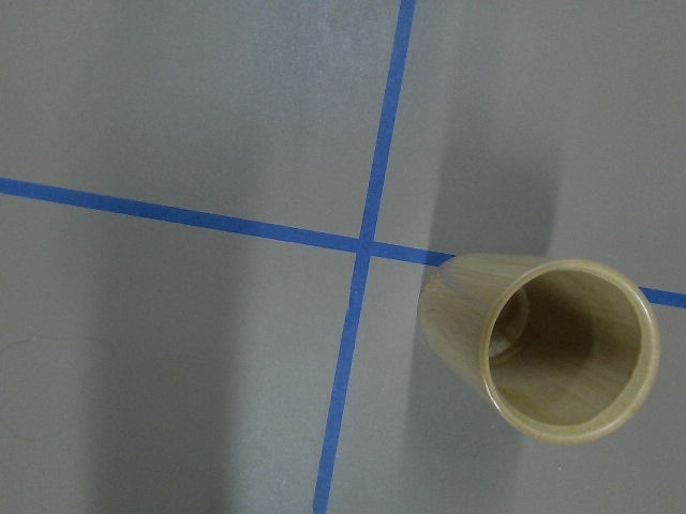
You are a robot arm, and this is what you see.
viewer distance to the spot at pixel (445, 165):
346 mm
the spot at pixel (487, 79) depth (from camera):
346 mm
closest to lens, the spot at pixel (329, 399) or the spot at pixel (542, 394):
The spot at pixel (542, 394)
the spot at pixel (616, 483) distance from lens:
363 mm
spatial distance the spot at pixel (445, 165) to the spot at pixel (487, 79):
67 mm
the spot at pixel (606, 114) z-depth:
354 mm
